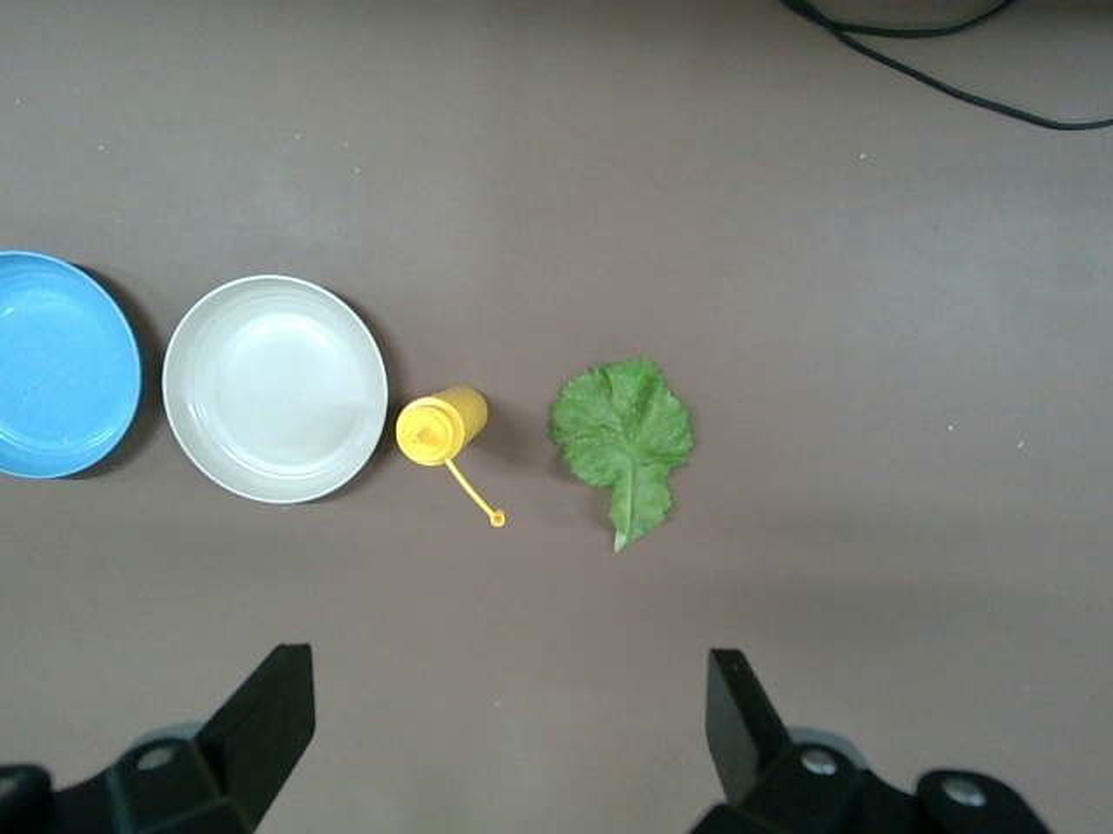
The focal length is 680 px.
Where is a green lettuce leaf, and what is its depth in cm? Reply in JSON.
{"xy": [619, 426], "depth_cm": 58.6}
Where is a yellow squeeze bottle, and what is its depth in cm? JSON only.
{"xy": [439, 424], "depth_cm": 45.0}
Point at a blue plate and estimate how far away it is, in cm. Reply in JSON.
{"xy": [72, 377], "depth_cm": 59.8}
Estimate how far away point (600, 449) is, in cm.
58.7
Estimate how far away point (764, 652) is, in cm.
62.5
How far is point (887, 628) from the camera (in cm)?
61.8
